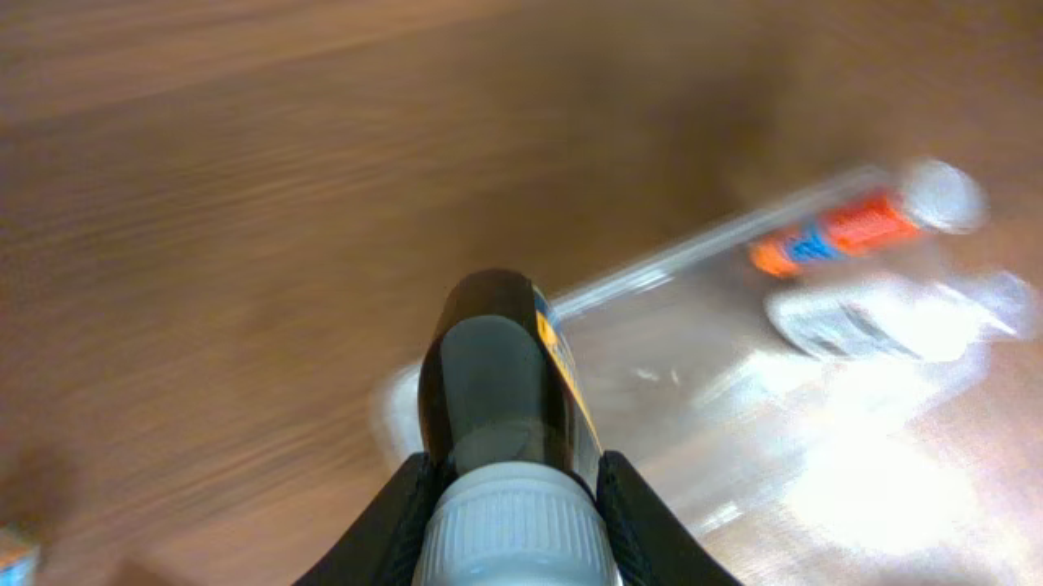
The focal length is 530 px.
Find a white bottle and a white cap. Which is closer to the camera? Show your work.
White bottle: at (892, 316), depth ≈ 29.8 cm
White cap: at (942, 197), depth ≈ 26.1 cm
Compare the depths: 26.1 < 29.8
Closer to the camera: white cap
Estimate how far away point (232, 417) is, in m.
0.33
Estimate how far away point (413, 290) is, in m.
0.35
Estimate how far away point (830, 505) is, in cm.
37.7
